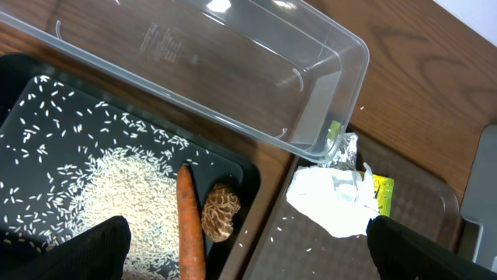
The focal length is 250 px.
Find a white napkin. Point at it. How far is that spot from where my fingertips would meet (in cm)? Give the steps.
Where the fingertips would meet: at (248, 229), depth: about 9.5 cm
White napkin: at (330, 194), depth: about 30.8 cm
Ahead = object depth - fingertip depth = 30.8 - 9.5 = 21.3 cm
Right of the fingertips: about 9.8 cm
Down from the fingertips: about 3.2 cm
Straight-line distance = sqrt(ahead^2 + right^2 + down^2) = sqrt(21.3^2 + 9.8^2 + 3.2^2) = 23.7 cm
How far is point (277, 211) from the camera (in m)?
0.322
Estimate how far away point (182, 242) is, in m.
0.274
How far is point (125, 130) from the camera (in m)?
0.276
